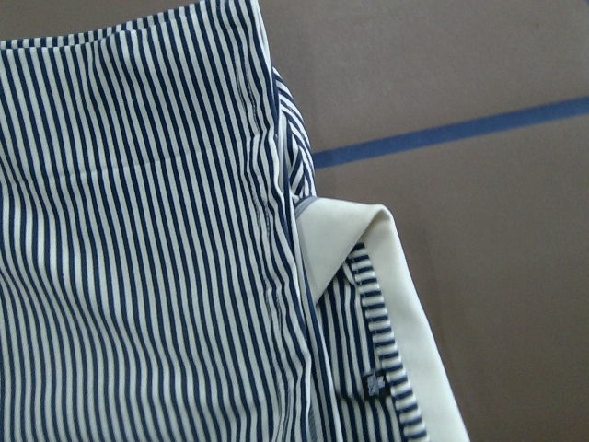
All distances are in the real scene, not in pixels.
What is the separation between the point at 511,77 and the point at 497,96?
1.4 centimetres

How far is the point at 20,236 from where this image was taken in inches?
9.15

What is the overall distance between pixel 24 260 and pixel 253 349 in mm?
134

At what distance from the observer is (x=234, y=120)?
0.756ft

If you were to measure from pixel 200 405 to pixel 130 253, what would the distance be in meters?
0.088

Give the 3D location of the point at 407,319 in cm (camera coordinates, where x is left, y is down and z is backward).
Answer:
(-5.6, 5.0, -21.3)

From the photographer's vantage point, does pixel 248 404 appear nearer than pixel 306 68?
Yes

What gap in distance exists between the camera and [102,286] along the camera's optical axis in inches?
8.97

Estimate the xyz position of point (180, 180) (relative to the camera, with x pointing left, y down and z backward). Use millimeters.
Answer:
(63, -21, -232)

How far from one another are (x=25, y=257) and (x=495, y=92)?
0.276 m

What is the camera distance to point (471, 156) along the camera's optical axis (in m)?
0.237

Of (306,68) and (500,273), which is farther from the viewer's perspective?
(306,68)

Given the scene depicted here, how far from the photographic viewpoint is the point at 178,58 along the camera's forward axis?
0.231 m

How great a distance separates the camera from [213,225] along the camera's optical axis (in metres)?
0.228

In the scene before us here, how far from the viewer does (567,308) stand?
0.224 meters

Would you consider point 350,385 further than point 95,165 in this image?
No

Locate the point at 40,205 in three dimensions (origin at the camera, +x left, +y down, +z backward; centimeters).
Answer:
(14.2, -0.8, -23.7)

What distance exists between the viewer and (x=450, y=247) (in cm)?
23.2

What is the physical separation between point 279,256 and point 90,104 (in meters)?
0.137

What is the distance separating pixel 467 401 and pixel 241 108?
196mm

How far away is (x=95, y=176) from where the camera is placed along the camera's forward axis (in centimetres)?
23.5
